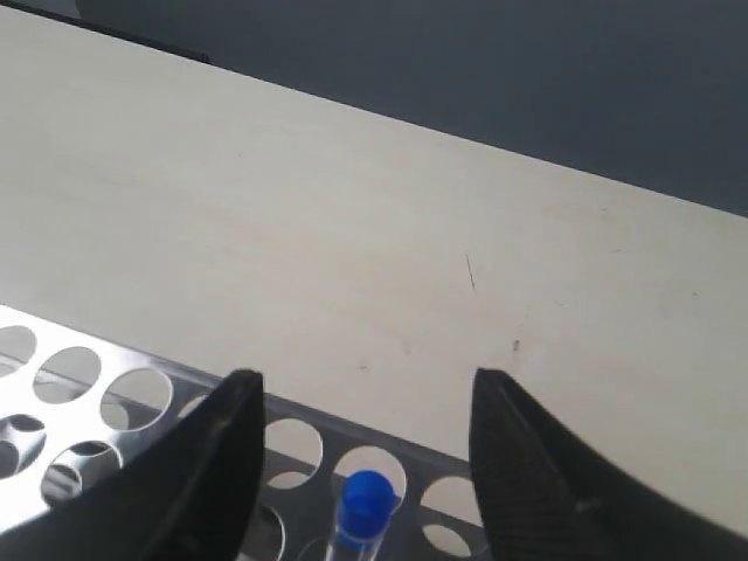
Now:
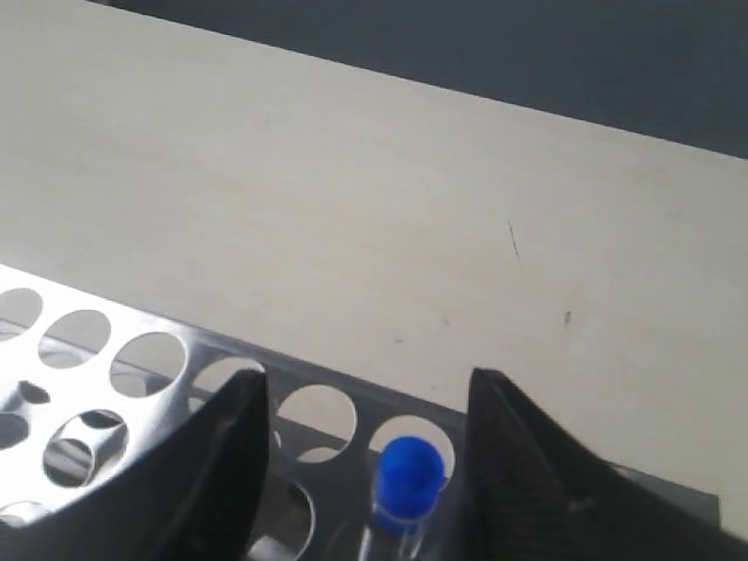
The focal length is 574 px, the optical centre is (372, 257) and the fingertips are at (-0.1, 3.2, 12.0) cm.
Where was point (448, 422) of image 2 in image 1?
[402, 452]
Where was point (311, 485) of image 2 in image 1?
[282, 509]
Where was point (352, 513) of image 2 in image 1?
[318, 533]
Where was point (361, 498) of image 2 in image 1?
[326, 519]
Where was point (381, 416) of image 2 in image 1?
[345, 447]
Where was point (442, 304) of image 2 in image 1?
[402, 333]
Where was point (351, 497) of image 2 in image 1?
[317, 518]
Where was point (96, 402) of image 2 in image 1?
[86, 435]
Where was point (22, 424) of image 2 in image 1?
[18, 456]
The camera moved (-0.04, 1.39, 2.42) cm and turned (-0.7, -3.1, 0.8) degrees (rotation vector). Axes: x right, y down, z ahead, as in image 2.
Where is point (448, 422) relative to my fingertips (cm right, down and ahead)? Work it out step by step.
Same point in image 1: (402, 452)
Lens distortion: small
Corrected for the turn = (402, 452) rotated by (0.7, 3.1, -0.8) degrees = (436, 444)
Parallax in y = 444 − 422 = 22 px
Pixels from centre = 444 − 257 = 187 px
Depth = (focal length × move down − pixels from centre × move ahead) / parallax = (574 × 1.39 − 187 × 2.42) / 22 = (797.86 − 452.54) / 22 = 345.32 / 22 = 15.7 cm
Right of the camera = (x − centre x) × depth / focal length = (448 − 372) × 15.7 / 574 = 2.1 cm
Down from the camera = (y − centre y) × depth / focal length = (422 − 257) × 15.7 / 574 = 4.5 cm
Offset = (right, down, depth) − fingertips = (2.1, 4.5, 15.7) − (-0.1, 3.2, 12.0) = (2.2, 1.3, 3.7) cm
Is that point where the fingertips would close? no
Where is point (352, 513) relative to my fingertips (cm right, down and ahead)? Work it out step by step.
Same point in image 1: (318, 533)
Lens distortion: small
Corrected for the turn = (318, 533) rotated by (0.7, 3.1, -0.8) degrees = (353, 524)
Parallax in y = 524 − 513 = 11 px
Pixels from centre = 524 − 257 = 267 px
Depth = (focal length × move down − pixels from centre × move ahead) / parallax = (574 × 1.39 − 267 × 2.42) / 11 = (797.86 − 646.14) / 11 = 151.72 / 11 = 13.8 cm
Right of the camera = (x − centre x) × depth / focal length = (352 − 372) × 13.8 / 574 = -0.5 cm
Down from the camera = (y − centre y) × depth / focal length = (513 − 257) × 13.8 / 574 = 6.2 cm
Offset = (right, down, depth) − fingertips = (-0.5, 6.2, 13.8) − (-0.1, 3.2, 12.0) = (-0.4, 3.0, 1.8) cm
Is that point where the fingertips would close? no
